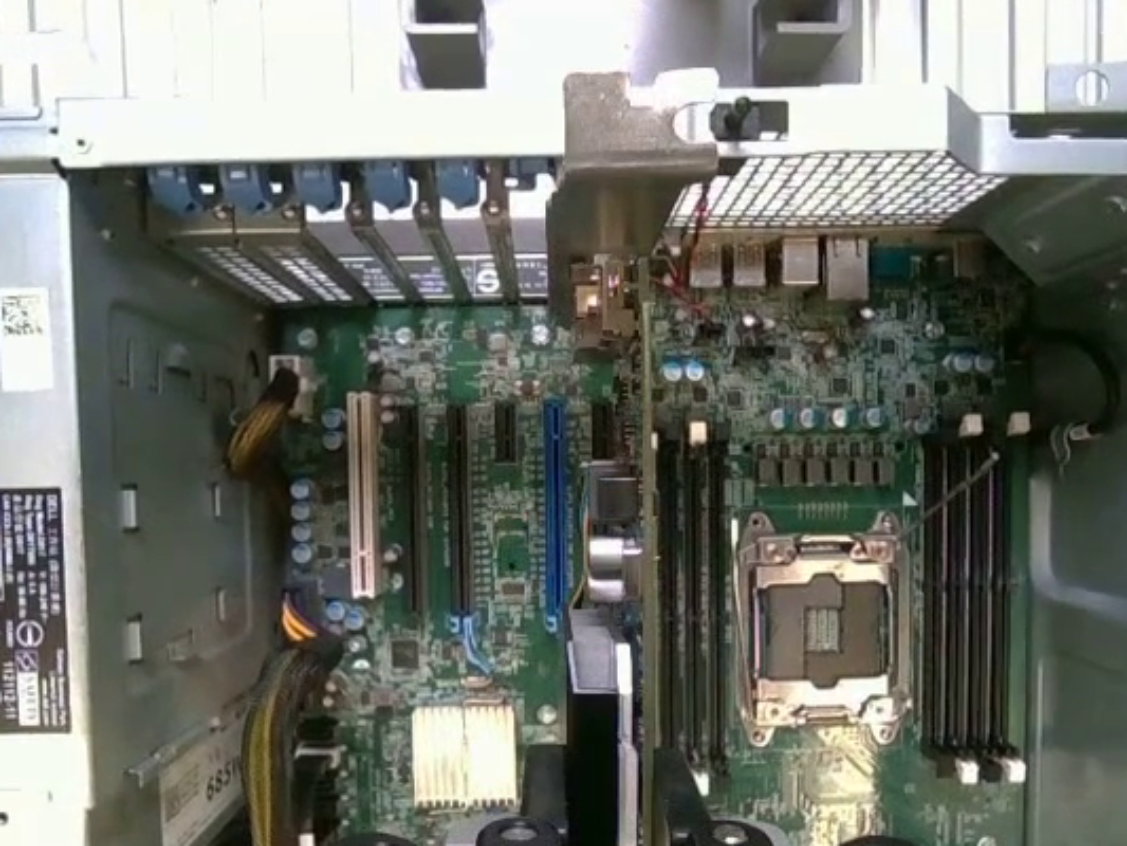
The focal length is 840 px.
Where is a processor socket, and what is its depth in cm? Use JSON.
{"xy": [825, 601], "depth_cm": 35.9}
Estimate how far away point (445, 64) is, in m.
0.352
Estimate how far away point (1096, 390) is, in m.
0.317
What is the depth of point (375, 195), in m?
0.236
